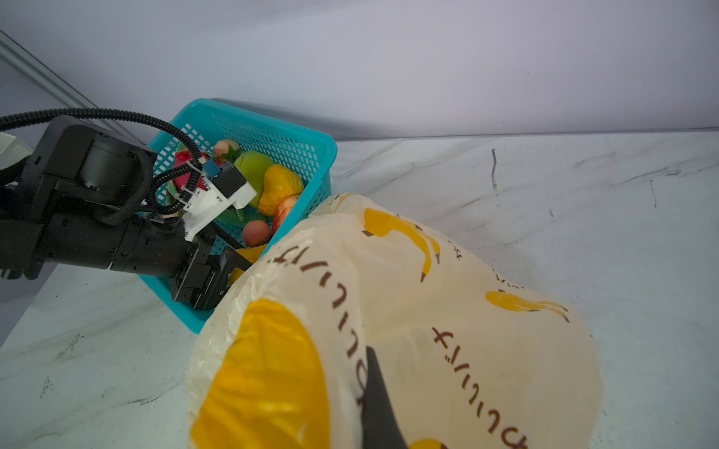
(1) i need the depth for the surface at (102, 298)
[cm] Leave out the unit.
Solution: 45.2
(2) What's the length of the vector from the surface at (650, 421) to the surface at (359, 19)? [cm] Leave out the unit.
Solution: 48.6
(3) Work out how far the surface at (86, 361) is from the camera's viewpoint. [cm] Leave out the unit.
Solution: 40.1
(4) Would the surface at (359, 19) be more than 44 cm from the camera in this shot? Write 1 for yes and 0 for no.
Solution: 0
